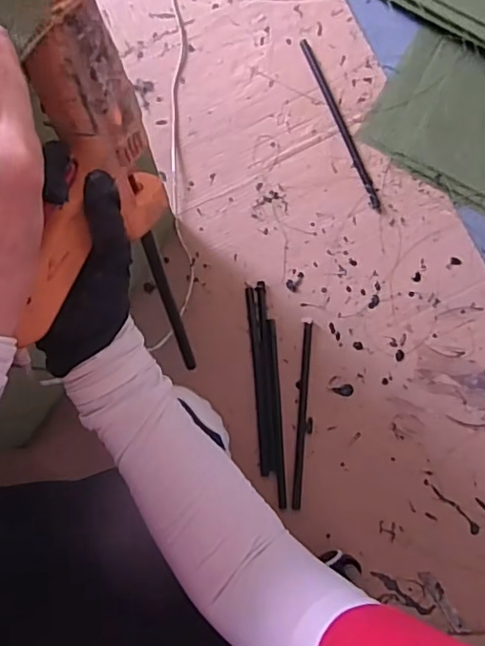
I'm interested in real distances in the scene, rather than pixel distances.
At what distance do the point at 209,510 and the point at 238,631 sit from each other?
0.084m

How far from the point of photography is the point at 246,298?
825 millimetres

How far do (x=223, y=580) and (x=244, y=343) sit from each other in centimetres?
44.0

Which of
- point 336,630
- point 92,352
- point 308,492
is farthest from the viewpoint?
point 308,492

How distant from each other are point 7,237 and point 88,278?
12.1cm

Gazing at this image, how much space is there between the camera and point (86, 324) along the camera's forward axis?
15.06 inches

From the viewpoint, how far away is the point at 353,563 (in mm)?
751

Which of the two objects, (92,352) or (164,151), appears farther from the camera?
(164,151)

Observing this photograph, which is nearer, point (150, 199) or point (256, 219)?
point (150, 199)

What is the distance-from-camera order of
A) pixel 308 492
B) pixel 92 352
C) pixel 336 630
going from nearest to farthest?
pixel 336 630
pixel 92 352
pixel 308 492

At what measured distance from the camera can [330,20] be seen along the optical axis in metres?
0.872

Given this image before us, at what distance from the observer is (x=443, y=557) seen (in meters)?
0.796

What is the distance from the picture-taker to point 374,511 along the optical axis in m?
0.805

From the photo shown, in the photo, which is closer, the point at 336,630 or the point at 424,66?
the point at 336,630

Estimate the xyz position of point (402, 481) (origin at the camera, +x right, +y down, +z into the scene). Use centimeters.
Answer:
(22.8, 22.7, 80.9)

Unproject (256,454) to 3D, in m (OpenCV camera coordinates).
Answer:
(0.019, 0.187, 0.803)

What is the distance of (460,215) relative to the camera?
33.42 inches

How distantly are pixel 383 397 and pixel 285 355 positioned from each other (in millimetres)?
152

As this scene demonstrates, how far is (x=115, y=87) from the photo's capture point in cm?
33.7

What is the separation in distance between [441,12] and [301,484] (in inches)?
27.26

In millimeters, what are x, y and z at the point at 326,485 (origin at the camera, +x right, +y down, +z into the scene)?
(120, 231, 805)

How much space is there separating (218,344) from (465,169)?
44.4cm

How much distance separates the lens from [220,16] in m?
0.875
